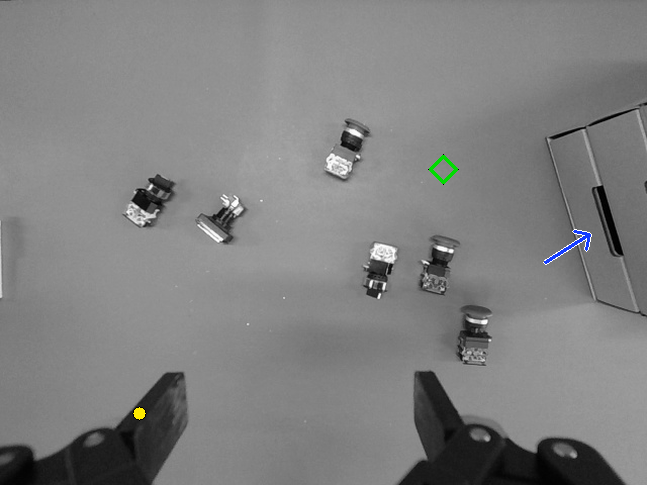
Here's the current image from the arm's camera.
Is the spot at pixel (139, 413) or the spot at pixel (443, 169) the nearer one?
spot at pixel (139, 413)

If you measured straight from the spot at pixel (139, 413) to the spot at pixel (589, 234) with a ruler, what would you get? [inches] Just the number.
22.4

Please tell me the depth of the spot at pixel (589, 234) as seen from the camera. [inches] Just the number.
20.1

